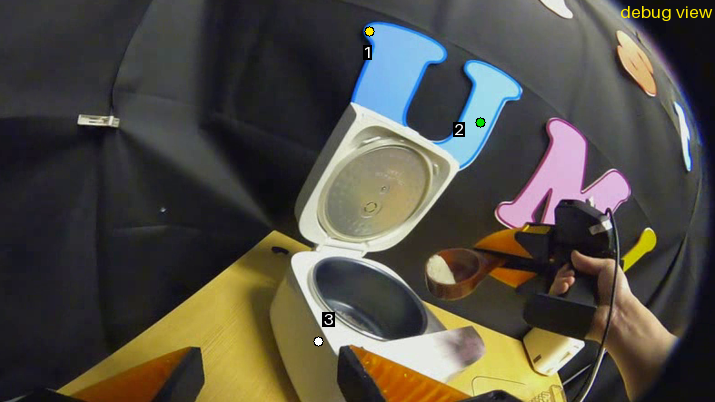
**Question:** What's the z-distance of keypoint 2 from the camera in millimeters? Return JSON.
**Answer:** {"answer_mm": 553}

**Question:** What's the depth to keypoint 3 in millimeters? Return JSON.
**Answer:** {"answer_mm": 294}

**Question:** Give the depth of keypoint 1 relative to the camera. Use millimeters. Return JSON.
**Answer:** {"answer_mm": 500}

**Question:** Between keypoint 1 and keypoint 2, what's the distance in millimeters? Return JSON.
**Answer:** {"answer_mm": 299}

